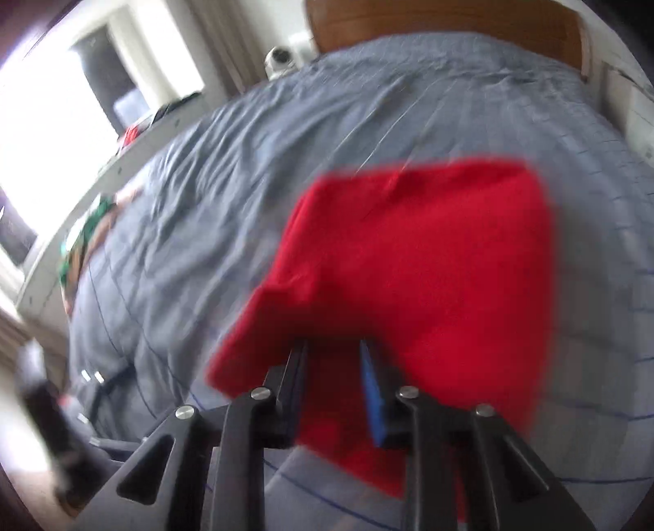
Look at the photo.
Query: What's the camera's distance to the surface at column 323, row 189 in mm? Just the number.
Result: 191
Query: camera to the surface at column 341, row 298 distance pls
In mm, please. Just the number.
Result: 125
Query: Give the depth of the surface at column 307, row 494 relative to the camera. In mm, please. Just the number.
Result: 103
